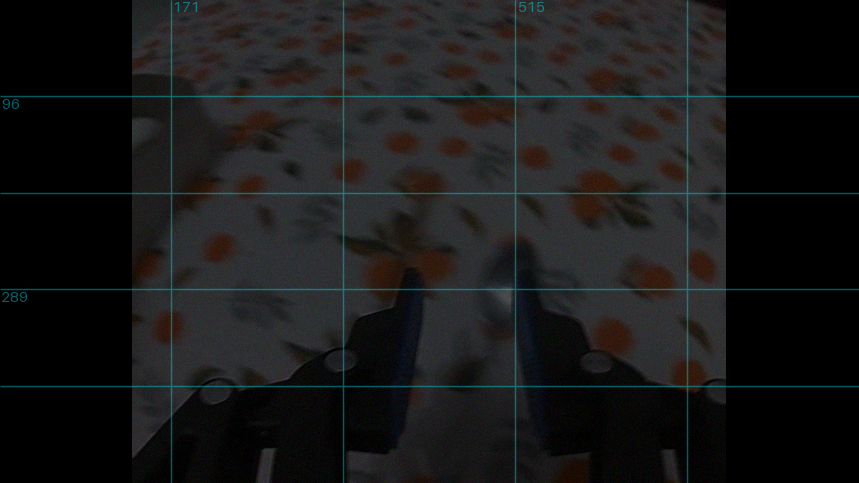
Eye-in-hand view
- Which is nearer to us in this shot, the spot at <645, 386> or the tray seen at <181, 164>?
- the spot at <645, 386>
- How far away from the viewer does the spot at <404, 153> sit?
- 26.3 cm
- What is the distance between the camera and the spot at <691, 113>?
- 28.2 cm
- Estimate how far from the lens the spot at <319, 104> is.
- 29.9 cm
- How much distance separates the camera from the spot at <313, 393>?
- 7.6 cm
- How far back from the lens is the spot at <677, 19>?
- 39.5 cm
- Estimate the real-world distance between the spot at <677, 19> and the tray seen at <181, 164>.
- 54.9 cm
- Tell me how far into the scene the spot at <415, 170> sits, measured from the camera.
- 25.4 cm
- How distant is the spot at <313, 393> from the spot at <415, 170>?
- 19.3 cm
